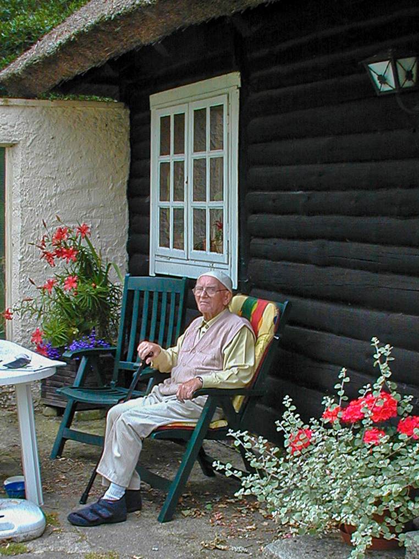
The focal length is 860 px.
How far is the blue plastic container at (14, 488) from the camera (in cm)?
418.8
